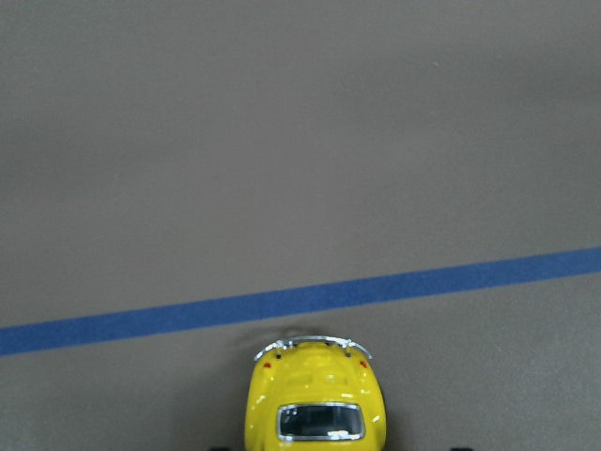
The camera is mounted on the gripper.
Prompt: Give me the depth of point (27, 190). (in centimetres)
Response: 17.6 cm

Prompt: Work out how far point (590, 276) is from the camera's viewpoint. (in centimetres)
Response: 18.2 cm

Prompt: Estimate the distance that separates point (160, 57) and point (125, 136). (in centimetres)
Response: 3.8 cm

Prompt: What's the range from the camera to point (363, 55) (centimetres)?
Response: 19.3 cm

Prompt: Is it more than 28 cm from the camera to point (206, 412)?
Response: nope

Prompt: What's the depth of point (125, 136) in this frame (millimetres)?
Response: 182 mm

